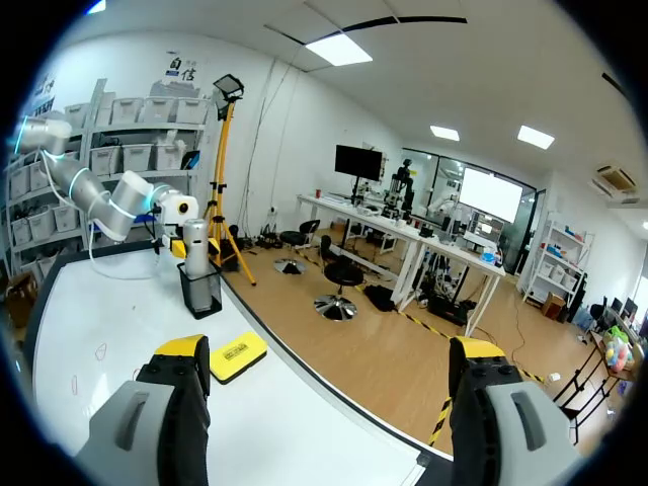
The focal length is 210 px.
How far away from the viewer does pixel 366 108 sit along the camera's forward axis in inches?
146.97

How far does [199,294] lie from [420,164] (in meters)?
6.121

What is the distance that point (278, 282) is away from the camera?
6.593 feet

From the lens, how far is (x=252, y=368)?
0.297 metres

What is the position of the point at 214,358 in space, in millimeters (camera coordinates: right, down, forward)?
(-179, 172, 264)

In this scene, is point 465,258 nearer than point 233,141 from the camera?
Yes

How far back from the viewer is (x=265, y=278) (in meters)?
2.023

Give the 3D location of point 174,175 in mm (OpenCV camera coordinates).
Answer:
(-1319, -616, 1392)

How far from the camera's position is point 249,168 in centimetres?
253.0

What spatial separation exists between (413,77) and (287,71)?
5.841 ft

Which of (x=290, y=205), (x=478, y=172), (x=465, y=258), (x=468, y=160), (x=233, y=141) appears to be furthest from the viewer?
(x=468, y=160)

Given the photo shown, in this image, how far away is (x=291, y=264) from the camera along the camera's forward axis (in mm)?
2328

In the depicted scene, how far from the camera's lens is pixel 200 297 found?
0.357 metres

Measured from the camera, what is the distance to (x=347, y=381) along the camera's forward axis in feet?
3.615

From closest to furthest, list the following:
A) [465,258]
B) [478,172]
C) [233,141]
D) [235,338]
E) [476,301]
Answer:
[235,338], [465,258], [478,172], [233,141], [476,301]

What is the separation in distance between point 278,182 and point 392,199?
1.924 meters

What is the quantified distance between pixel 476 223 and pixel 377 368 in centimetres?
154.7

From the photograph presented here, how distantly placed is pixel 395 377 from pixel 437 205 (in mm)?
2298

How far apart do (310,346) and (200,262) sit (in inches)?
46.22

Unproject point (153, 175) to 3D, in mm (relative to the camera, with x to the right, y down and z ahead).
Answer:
(-1460, -600, 1243)

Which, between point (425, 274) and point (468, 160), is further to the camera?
point (468, 160)

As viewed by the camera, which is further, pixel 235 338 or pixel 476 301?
pixel 476 301

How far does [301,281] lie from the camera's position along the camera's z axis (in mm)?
2123
